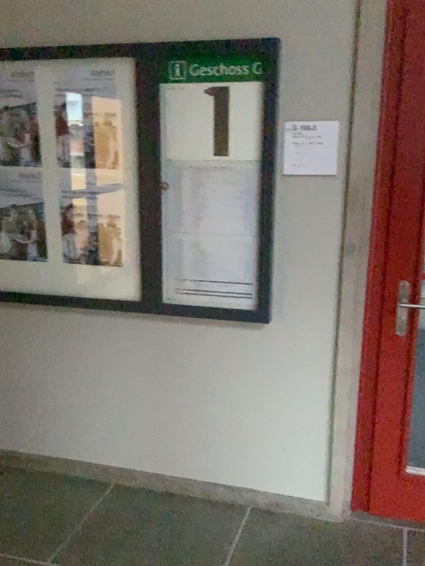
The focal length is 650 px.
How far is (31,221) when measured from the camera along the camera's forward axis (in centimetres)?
303

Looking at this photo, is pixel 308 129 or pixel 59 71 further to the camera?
pixel 59 71

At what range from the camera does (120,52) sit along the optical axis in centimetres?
274

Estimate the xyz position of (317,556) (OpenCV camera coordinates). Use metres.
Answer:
(0.42, 1.10, 2.61)

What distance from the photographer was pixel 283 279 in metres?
2.76

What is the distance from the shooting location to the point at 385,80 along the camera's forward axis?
2.52m

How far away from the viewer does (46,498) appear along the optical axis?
9.83ft

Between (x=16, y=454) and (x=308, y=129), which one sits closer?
(x=308, y=129)

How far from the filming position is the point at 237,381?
291 centimetres

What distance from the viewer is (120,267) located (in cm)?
295

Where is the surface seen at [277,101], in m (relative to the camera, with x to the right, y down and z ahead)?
(0.26, -0.72, 2.61)

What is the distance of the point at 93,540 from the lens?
8.79 ft

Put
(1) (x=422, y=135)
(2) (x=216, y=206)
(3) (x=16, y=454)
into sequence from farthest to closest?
1. (3) (x=16, y=454)
2. (2) (x=216, y=206)
3. (1) (x=422, y=135)

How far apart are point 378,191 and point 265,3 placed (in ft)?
2.77

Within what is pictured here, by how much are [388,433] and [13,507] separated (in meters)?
1.70

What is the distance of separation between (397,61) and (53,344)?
1.96m

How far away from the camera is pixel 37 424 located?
3269 millimetres

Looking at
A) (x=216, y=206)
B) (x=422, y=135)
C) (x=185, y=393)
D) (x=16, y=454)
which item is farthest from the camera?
(x=16, y=454)

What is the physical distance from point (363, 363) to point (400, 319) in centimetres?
24

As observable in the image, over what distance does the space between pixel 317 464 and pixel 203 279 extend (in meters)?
0.96

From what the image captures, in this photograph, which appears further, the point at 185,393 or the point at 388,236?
the point at 185,393

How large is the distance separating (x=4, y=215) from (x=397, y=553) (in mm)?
2274

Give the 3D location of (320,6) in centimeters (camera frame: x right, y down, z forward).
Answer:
(41, -104, 250)
